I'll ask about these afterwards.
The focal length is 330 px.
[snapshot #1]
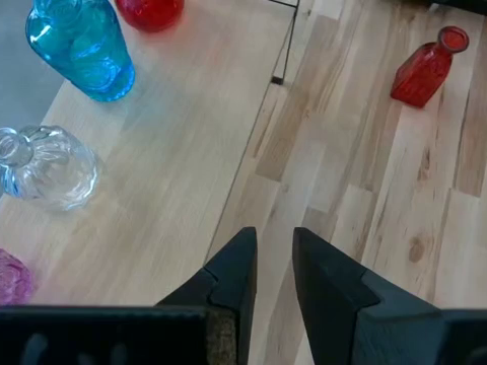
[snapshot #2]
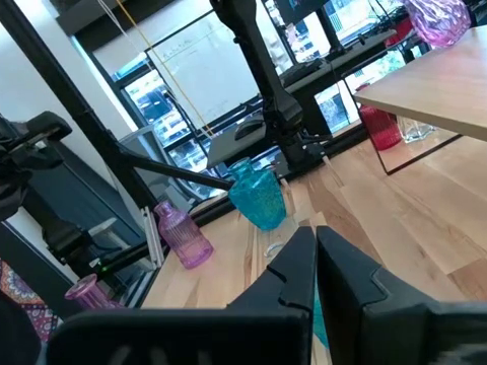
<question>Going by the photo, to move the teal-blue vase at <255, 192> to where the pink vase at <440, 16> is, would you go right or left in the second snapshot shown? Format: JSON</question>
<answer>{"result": "right"}</answer>
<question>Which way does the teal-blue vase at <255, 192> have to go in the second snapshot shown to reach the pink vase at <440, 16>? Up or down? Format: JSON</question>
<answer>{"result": "up"}</answer>
